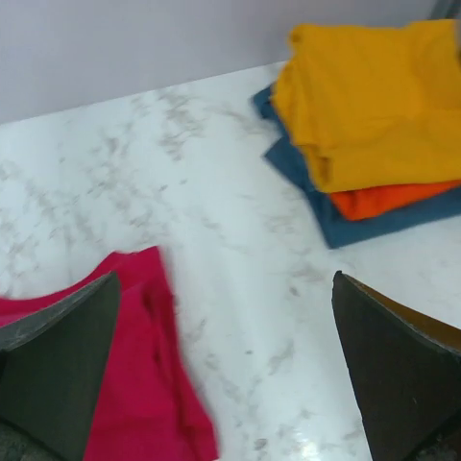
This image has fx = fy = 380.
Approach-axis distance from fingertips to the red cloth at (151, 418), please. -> 8 mm
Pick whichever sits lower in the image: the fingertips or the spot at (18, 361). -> The spot at (18, 361)
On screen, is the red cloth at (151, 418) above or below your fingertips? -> Below
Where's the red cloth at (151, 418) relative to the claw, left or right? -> Left
